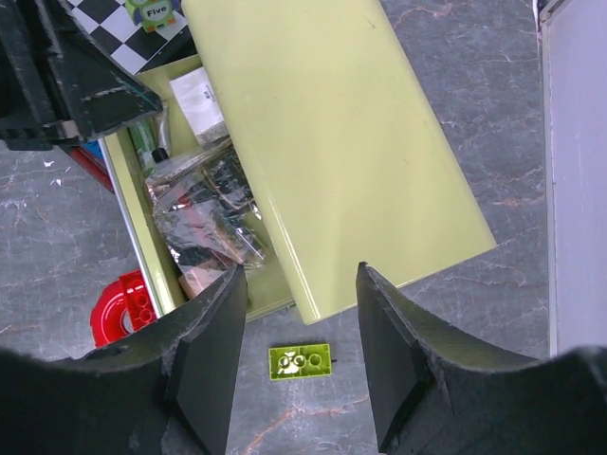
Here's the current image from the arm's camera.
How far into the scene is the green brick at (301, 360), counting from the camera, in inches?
approximately 17.1 in

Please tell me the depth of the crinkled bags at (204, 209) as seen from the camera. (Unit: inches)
approximately 14.5 in

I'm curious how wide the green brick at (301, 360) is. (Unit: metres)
approximately 0.034 m

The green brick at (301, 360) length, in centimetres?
approximately 6.6 cm

